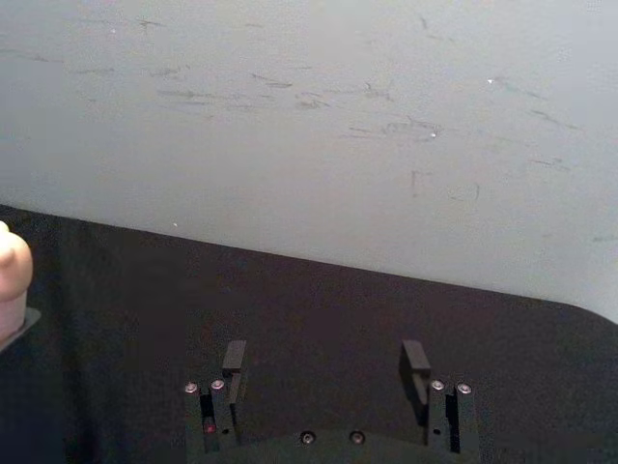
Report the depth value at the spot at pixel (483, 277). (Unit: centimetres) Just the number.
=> 41
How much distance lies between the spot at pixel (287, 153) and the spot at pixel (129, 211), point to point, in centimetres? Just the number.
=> 20
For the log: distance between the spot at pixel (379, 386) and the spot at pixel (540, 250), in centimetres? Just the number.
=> 24
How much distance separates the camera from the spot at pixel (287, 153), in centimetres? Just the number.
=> 38
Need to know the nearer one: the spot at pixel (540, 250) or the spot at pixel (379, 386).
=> spot at pixel (379, 386)
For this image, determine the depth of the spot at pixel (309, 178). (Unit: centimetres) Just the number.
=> 39
